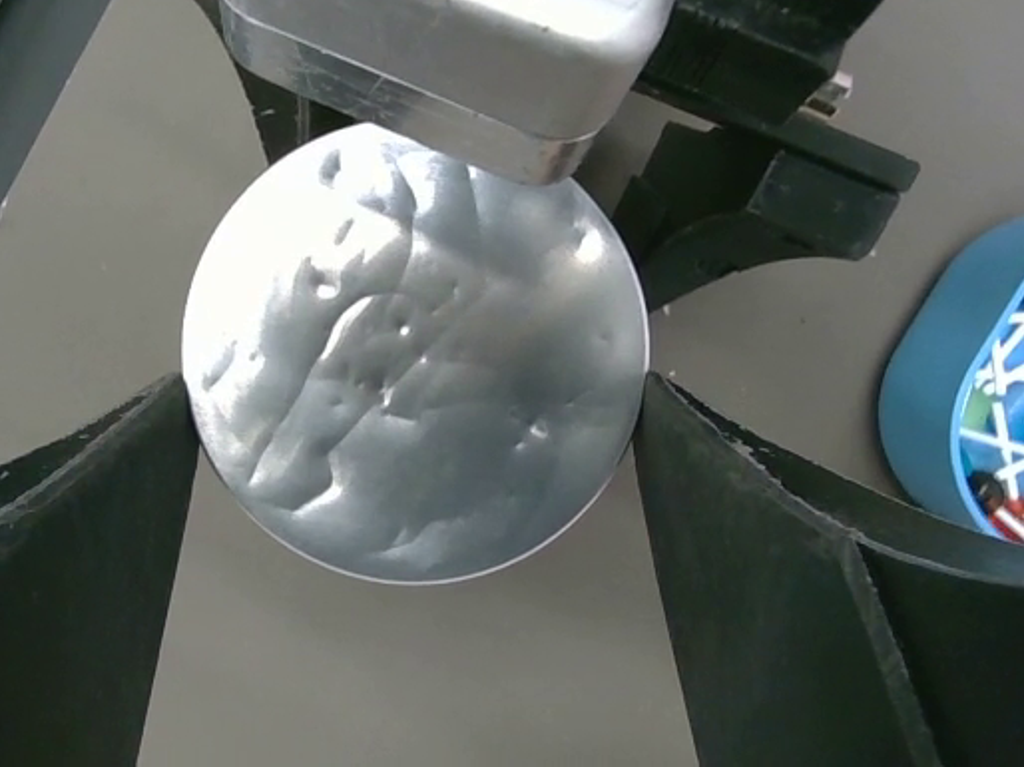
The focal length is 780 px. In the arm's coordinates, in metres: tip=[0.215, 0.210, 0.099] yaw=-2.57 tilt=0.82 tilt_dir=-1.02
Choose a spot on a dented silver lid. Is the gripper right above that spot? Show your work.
Dented silver lid: at (409, 379)
Spot straight below the gripper: (418, 401)
Offset right in the picture ≈ -0.002 m
Offset up in the picture ≈ 0.006 m
Picture right, in the arm's axes = (cos(yaw), sin(yaw)) = (cos(-2.57), sin(-2.57)) = (-0.841, -0.541)
Picture up, in the arm's axes = (-sin(yaw), cos(yaw)) = (0.541, -0.841)
Move = offset right × picture right + offset up × picture up = -0.002 × (-0.841, -0.541) + 0.006 × (0.541, -0.841) = (0.005, -0.004) m
New position = tip + move = (0.215, 0.210) + (0.005, -0.004) = (0.220, 0.206) m
Distance to move = √(0.005² + (-0.004)²) = 0.006 m
Lined up (within 0.02 m)? 0.006 < 0.02, so yes
